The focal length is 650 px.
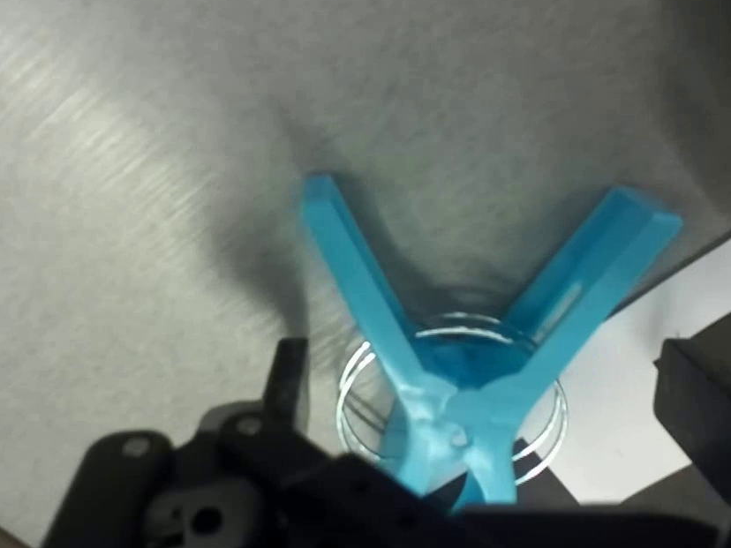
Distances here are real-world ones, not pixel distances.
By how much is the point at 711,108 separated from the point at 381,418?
10.7 cm

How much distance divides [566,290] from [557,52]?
5.3 centimetres

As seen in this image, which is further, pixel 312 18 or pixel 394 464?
pixel 394 464

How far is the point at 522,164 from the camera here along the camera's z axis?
145 millimetres

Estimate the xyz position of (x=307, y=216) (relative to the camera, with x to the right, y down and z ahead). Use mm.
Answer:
(-12, -12, 139)

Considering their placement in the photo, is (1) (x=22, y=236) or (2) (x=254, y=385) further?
(2) (x=254, y=385)

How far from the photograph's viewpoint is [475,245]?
153 millimetres

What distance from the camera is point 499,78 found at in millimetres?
136

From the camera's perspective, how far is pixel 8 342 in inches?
6.11

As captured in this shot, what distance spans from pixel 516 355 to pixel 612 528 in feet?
0.207

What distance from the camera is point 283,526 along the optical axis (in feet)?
0.322

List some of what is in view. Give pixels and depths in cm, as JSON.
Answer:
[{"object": "peg", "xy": [462, 399], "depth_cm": 15.1}, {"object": "table", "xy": [52, 222], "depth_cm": 14.3}, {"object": "checkered sheet", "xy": [617, 399], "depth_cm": 17.6}]

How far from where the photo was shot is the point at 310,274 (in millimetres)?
153

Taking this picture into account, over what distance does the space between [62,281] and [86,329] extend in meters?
0.013

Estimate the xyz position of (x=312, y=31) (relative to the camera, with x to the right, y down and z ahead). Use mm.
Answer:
(-10, -48, 129)

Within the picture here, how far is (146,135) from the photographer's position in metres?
0.136

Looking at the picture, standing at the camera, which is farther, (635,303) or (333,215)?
(635,303)

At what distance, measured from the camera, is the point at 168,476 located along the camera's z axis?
0.107m
